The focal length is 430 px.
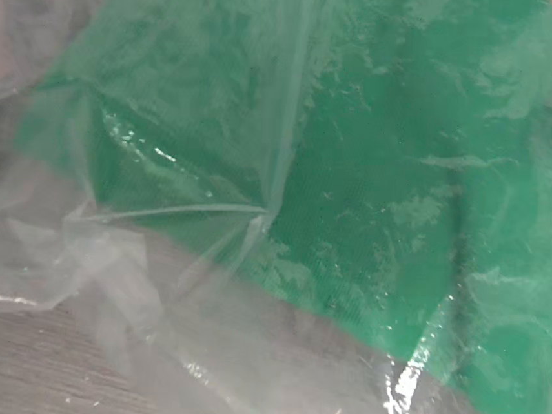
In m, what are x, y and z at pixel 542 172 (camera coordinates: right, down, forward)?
(0.114, -0.014, 0.174)

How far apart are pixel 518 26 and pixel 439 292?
0.374 ft

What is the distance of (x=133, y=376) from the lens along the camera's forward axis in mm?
193

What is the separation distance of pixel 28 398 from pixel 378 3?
21.0 cm

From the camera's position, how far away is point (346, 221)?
17.9cm

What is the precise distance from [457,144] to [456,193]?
0.75 inches

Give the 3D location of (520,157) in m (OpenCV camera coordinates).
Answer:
(0.103, -0.019, 0.173)

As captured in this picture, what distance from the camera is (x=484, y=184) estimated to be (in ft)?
0.559

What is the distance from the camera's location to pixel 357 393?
0.686 ft

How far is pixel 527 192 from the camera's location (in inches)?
6.75

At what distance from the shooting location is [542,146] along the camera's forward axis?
176 millimetres

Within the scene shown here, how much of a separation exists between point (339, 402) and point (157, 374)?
0.087 metres

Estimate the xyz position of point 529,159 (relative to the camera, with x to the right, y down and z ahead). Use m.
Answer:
(0.107, -0.019, 0.174)

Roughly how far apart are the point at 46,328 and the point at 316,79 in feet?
0.484

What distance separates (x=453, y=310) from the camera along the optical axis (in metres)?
0.174

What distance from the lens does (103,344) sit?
0.631 ft

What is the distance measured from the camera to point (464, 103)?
6.86 inches

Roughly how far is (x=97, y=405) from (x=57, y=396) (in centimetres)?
1.6
